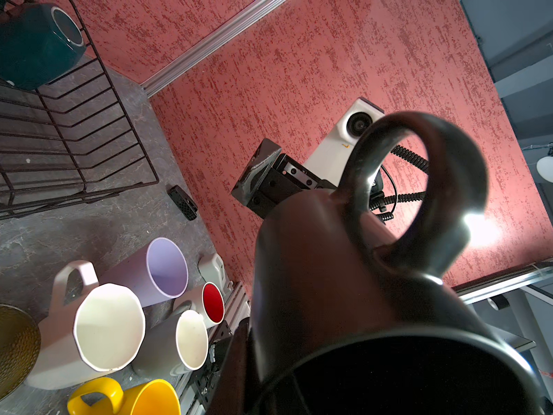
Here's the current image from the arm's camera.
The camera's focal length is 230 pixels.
distance camera to the spot at (13, 91) ... 33.1 centimetres
farther object (the spot at (525, 173) | the teal mug near (30, 47)) ... the spot at (525, 173)
the spot at (372, 53) z distance from camera ... 73.2 centimetres
